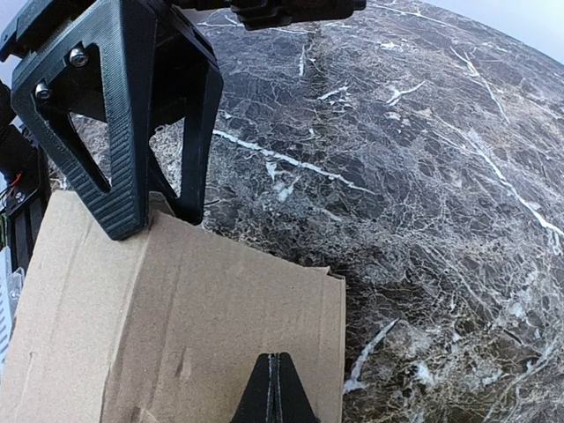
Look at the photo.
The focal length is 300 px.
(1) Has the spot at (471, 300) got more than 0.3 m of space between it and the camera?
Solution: No.
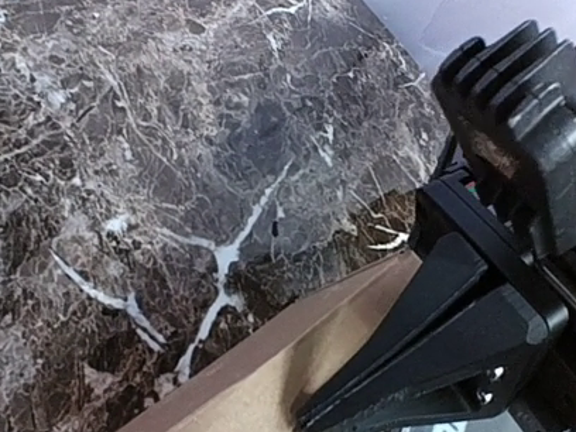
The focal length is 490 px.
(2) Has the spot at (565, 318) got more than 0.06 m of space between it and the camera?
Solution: Yes.
